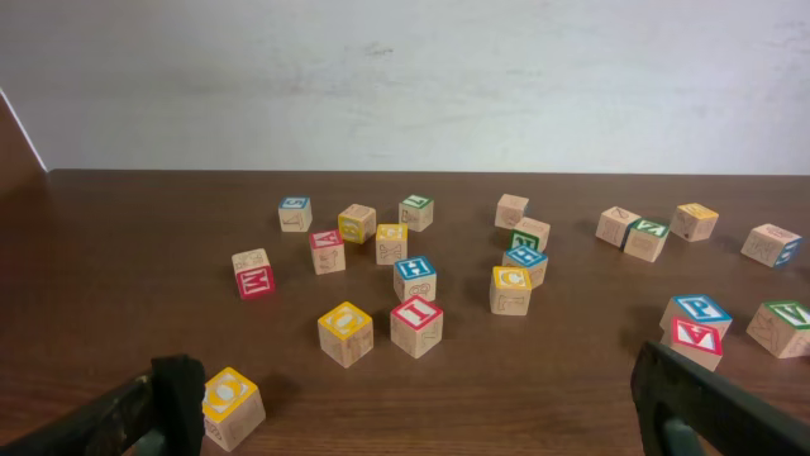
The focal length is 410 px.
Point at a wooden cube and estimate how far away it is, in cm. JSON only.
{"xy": [344, 324], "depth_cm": 30.6}
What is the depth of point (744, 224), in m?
0.492
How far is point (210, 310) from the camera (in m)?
0.367
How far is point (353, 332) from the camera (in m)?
0.300
